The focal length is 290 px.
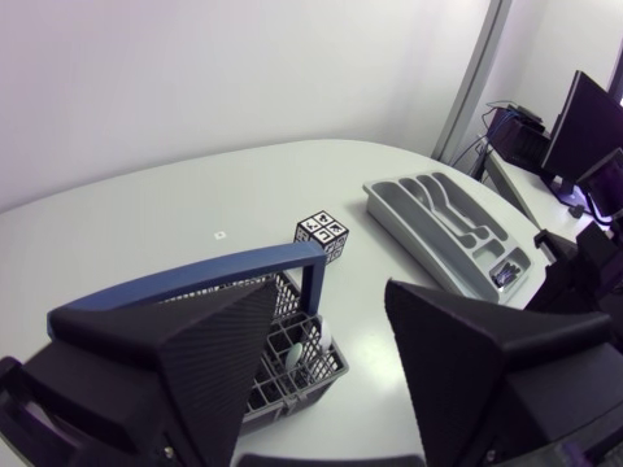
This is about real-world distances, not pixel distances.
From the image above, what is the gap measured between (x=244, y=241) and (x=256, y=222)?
0.177 feet

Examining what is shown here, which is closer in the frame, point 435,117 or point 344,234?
point 344,234

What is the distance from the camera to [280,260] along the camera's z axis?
0.194m

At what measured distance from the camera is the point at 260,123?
0.712 meters

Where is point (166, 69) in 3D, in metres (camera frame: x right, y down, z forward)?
(-0.299, -0.322, 0.475)

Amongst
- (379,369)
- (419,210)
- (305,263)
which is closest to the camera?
(305,263)

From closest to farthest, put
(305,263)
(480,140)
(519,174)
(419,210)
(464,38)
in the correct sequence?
1. (305,263)
2. (419,210)
3. (464,38)
4. (519,174)
5. (480,140)

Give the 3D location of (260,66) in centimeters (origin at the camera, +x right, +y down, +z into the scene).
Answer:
(-12.4, -38.2, 59.5)

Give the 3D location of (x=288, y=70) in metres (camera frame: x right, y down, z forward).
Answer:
(-0.061, -0.398, 0.643)

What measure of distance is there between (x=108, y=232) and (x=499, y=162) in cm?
136.3

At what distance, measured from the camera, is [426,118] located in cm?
112.0

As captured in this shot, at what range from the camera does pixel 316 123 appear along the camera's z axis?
2.688 ft

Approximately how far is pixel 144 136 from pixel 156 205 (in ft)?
0.573

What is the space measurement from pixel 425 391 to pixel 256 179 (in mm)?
600

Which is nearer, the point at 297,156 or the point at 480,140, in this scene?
the point at 297,156

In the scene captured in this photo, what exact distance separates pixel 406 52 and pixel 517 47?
1.141 m

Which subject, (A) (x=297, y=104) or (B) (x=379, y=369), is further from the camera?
(A) (x=297, y=104)

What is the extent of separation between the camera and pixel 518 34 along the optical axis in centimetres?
111.5

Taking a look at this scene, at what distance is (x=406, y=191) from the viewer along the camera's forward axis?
0.595m

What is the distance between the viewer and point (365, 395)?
0.332 metres

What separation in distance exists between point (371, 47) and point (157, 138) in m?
0.636

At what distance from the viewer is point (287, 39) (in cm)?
57.8

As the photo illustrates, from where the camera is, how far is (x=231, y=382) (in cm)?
7.1
